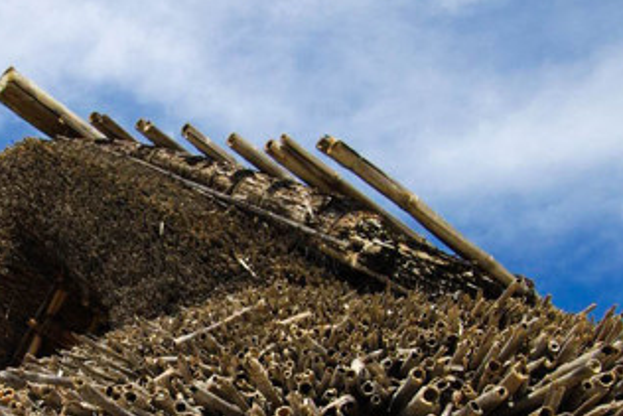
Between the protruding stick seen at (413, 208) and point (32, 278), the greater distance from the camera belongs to point (32, 278).
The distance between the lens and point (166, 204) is 456 cm.
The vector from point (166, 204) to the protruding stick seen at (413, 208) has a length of 97 cm.
